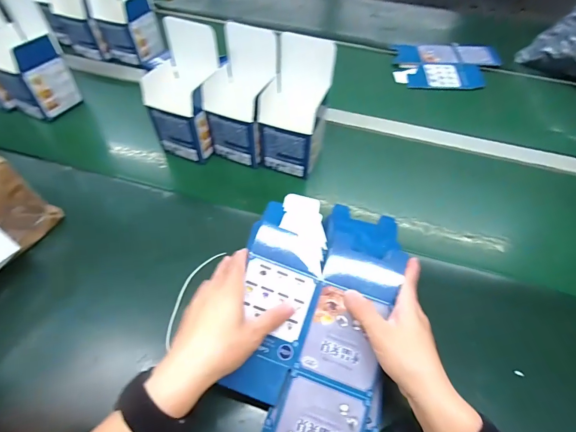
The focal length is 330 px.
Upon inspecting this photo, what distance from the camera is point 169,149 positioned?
543 mm

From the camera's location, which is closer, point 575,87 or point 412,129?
point 412,129

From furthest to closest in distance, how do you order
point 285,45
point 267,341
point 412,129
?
point 412,129 > point 285,45 > point 267,341

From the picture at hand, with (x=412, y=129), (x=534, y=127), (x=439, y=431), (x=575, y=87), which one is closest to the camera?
(x=439, y=431)

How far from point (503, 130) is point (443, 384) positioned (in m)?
0.688

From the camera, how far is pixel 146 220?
485 mm

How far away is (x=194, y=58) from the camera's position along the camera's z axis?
489mm

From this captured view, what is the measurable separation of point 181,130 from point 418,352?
0.428m

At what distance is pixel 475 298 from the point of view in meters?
0.404

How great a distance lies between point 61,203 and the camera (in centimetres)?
48.0

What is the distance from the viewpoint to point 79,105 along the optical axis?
0.622 metres

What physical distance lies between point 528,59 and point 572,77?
0.093m

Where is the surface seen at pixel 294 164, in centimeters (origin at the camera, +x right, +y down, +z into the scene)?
(1.1, -8.0, 51.1)

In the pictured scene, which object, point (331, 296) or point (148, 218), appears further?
point (148, 218)

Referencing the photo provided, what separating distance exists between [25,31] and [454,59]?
2.669 ft

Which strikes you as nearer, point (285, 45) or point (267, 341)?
point (267, 341)

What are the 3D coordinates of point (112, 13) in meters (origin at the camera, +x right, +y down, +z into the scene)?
(-0.331, -0.381, 0.628)

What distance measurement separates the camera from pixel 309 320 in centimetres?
33.3

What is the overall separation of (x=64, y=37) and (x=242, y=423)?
0.798 m

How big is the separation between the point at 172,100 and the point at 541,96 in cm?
78.3

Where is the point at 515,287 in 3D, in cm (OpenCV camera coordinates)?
(27.4, 8.6, 39.1)

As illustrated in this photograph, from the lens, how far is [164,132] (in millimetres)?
519

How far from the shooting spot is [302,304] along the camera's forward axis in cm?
33.7
